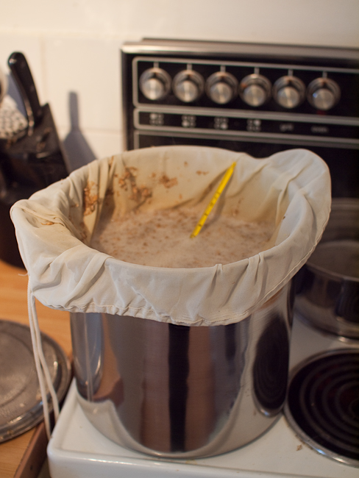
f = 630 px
how far the stainless steel pot @ column 183, row 379 from pixel column 79, row 109
(in meters) Roughly is fine.
=> About 0.7 meters, straight-line.
Roughly how far is the oven control panel @ column 243, row 85 from pixel column 212, row 6 in the actual scene in meters? Roughly is fine.
=> approx 0.2 meters
How far from the camera would you say the stainless steel pot @ column 183, row 379 is in meters? Roughly is fine.
=> 0.9 meters or so.
Between pixel column 204, row 357 and pixel column 212, row 6, which is further from where the shot was taken?
=> Pixel column 212, row 6, it's more distant.
